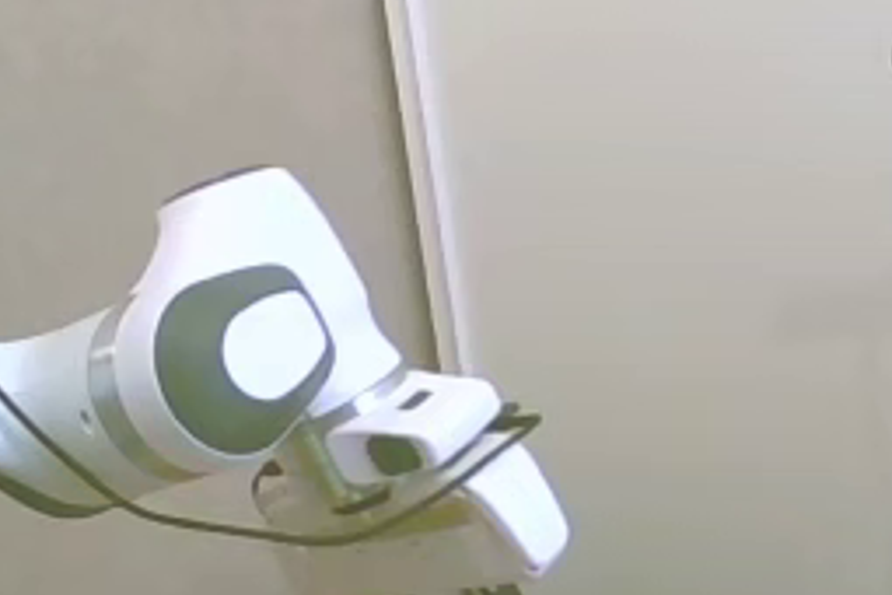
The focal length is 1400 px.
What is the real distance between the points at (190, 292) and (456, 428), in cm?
15.2
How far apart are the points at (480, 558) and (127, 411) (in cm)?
20.6
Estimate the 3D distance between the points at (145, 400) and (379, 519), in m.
0.181
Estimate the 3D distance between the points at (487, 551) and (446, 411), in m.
0.082
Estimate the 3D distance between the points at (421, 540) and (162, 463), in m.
0.161
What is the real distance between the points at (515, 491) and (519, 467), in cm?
1.5
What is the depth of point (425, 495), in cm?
75.9
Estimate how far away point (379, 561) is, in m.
0.809
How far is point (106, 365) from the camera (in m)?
0.662
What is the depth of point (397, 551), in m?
0.796
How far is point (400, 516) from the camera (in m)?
0.783
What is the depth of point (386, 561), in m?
0.805
